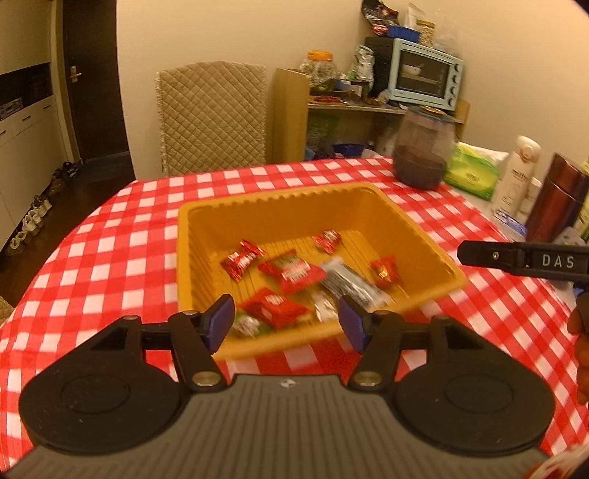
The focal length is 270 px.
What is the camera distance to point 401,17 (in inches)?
42.03

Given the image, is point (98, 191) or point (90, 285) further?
point (98, 191)

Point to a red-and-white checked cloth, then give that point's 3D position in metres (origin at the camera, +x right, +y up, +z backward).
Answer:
[110,258], at (-0.248, -0.036, -0.329)

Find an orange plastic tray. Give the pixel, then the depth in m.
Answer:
[206, 221], 0.335 m

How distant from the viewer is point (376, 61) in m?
1.062

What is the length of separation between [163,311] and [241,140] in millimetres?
928

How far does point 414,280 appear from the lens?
0.302m

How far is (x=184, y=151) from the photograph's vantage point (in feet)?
3.332

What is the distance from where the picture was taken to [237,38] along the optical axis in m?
1.002

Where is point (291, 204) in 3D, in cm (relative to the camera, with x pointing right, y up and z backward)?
(0.5, 3.8, -36.1)

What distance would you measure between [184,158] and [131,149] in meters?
0.394

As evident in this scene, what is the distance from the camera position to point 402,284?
318 millimetres

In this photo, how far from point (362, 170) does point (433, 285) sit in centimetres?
36.1

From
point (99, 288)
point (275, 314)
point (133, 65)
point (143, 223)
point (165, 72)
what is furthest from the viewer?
point (133, 65)

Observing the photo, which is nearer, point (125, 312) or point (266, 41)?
point (125, 312)

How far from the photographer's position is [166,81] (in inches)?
33.15

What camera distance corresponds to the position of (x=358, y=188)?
1.258 ft

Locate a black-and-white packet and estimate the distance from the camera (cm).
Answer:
(350, 284), 29.2 cm

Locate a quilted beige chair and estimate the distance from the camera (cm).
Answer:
[212,114], 98.1 cm

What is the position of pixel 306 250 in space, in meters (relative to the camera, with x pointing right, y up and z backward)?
(0.025, -0.023, -0.368)

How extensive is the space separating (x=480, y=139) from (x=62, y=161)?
348.1cm
